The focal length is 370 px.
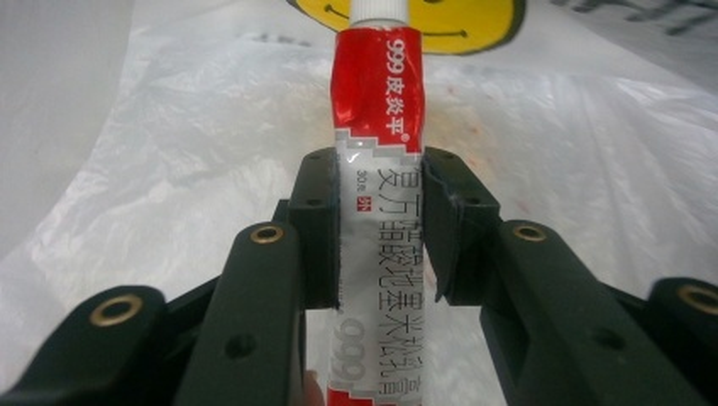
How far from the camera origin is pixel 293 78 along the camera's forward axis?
241mm

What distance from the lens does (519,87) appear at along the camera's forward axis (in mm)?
250

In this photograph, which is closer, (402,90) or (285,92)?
(402,90)

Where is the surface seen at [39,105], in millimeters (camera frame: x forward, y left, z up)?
(216, 189, 58)

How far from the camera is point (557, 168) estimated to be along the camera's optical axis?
0.688 ft

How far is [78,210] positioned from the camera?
17.7 centimetres

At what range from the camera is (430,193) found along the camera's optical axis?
93 millimetres

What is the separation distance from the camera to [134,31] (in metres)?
0.260

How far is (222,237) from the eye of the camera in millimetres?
173

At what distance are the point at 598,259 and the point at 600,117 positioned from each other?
0.111 meters

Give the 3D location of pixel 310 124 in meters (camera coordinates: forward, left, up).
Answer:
(0.218, 0.029, 0.047)

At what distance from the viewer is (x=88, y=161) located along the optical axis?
0.194 metres

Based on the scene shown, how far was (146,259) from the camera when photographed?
16.5cm

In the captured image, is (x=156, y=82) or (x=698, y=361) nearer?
(x=698, y=361)

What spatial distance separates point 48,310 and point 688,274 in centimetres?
28.7

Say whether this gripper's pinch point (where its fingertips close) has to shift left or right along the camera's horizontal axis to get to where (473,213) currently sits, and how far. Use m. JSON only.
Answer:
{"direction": "right", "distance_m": 0.020}

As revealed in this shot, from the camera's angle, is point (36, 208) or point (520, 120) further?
point (520, 120)

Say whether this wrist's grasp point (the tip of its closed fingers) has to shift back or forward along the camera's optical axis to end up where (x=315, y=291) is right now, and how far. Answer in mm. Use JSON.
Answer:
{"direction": "back", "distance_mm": 23}

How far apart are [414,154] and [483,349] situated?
0.100 m

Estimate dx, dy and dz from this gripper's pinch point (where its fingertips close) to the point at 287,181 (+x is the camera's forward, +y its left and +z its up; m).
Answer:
(0.085, 0.043, 0.007)

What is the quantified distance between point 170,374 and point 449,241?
61 mm

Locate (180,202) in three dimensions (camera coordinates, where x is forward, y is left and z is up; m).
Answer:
(0.182, 0.089, 0.001)

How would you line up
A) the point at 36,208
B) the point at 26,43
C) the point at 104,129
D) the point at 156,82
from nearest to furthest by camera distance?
the point at 36,208 < the point at 104,129 < the point at 156,82 < the point at 26,43

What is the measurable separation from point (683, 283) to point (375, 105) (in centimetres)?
7.1

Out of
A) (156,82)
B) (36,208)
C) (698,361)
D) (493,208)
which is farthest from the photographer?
(156,82)

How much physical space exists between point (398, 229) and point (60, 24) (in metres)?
0.317

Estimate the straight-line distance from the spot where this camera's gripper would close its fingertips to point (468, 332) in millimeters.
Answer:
85
